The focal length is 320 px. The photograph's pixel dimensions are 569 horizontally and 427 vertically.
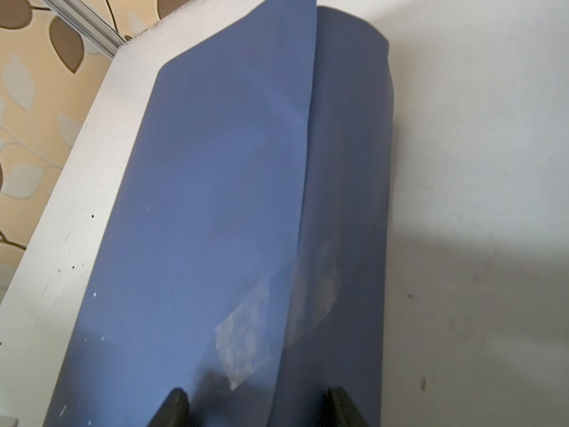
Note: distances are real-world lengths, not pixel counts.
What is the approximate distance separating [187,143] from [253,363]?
0.108m

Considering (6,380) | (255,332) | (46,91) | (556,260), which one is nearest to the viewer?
(255,332)

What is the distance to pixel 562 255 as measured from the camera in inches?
4.76

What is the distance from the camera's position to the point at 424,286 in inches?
5.52

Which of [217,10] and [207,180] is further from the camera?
[217,10]

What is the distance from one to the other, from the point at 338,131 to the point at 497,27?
11.3cm

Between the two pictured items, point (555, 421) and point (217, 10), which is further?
point (217, 10)

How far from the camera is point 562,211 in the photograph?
126 millimetres

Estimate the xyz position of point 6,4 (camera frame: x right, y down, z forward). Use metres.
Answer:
(-0.458, -0.321, 0.489)

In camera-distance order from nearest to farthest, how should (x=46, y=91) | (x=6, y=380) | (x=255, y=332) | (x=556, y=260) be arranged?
1. (x=255, y=332)
2. (x=556, y=260)
3. (x=6, y=380)
4. (x=46, y=91)

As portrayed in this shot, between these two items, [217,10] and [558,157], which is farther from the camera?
[217,10]

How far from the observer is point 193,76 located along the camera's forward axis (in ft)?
0.584

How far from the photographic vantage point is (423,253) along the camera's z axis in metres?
0.146

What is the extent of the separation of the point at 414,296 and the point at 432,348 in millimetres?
21

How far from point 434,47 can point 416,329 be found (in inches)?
5.61

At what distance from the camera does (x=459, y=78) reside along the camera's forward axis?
0.553 feet

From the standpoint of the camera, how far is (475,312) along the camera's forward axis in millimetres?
127

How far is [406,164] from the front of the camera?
0.166 m

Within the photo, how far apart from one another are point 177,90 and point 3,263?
54.4 cm

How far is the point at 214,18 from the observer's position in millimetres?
376

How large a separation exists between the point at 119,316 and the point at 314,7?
154 millimetres

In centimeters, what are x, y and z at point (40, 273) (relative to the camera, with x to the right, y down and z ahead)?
(-33.1, 7.5, 39.4)

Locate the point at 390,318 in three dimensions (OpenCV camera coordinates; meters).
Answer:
(0.047, 0.044, 0.142)
